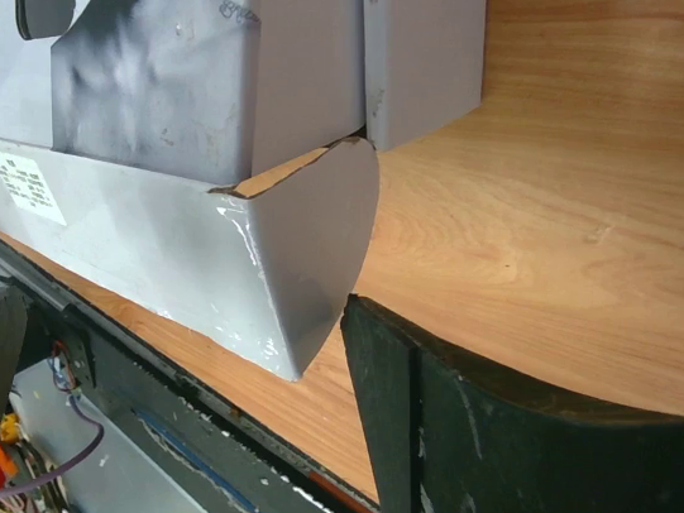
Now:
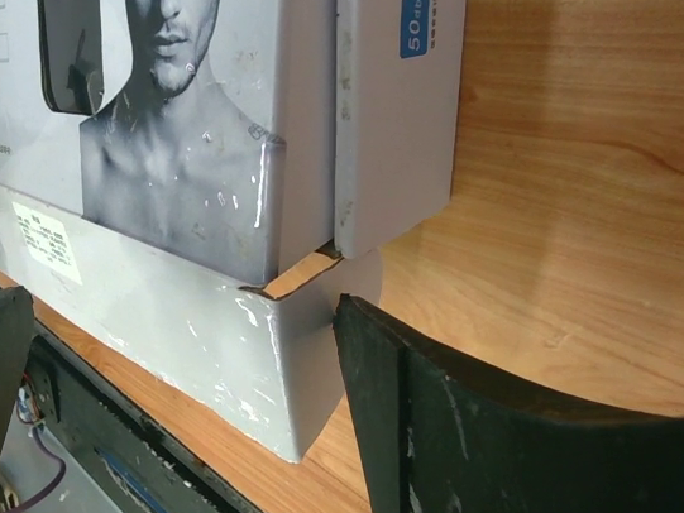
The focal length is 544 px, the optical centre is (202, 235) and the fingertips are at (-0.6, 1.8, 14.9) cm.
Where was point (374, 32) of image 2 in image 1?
out of view
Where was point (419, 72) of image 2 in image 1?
out of view
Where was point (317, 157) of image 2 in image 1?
[347, 44]
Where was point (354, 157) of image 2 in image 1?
[384, 42]
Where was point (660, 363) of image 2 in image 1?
out of view
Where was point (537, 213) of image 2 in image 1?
[573, 102]
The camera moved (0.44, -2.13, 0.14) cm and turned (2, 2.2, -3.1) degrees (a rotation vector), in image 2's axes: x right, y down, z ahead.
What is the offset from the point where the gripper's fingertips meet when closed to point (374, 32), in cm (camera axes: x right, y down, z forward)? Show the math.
Same point in image 1: out of view, so can't triangulate
Depth by eye: about 13.0 cm
Right of the camera = (x - centre x) * depth / focal length = (374 - 202) * 13.0 / 544 = 4.1 cm
Down from the camera = (y - centre y) * depth / focal length = (32 - 235) * 13.0 / 544 = -4.9 cm
Offset = (right, down, depth) - fingertips = (4.1, -4.9, 13.0) - (-0.6, 1.8, 14.9) = (4.7, -6.7, -1.9) cm
Is that point where the fingertips would close? no
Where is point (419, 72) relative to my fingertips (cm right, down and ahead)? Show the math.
Same point in image 1: out of view, so can't triangulate
Depth by eye: about 14.8 cm
Right of the camera = (x - centre x) * depth / focal length = (419 - 202) * 14.8 / 544 = 5.9 cm
Down from the camera = (y - centre y) * depth / focal length = (72 - 235) * 14.8 / 544 = -4.4 cm
Offset = (right, down, depth) - fingertips = (5.9, -4.4, 14.8) - (-0.6, 1.8, 14.9) = (6.5, -6.2, -0.1) cm
Is that point where the fingertips would close? no
